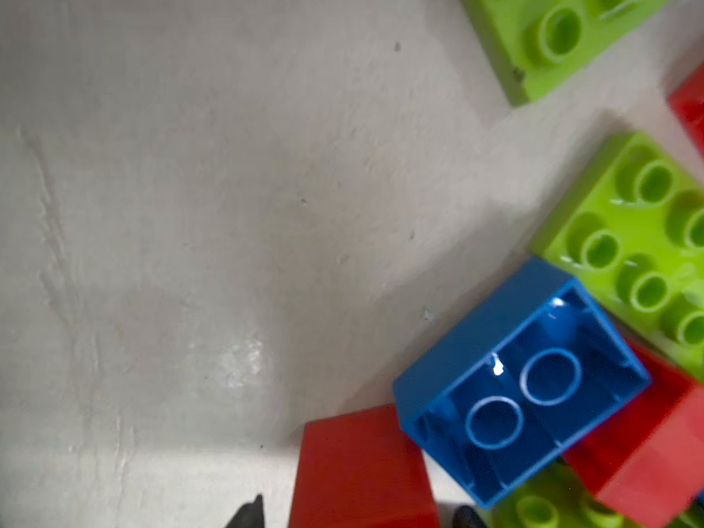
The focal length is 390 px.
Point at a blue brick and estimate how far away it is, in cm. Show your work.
Location: (534, 369)
Edges: (433, 457), (602, 311)
Span in the image = sqrt((602 - 433)^2 + (457 - 311)^2) = 223 px
Physical span: about 4.8 cm
Distance = focal length * physical span / span in the image = 390 * 4.8 / 223 = 8.4 cm
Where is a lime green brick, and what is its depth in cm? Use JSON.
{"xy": [664, 256], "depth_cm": 9.2}
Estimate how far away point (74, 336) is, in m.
0.104
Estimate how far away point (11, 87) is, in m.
0.087
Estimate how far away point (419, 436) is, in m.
0.091
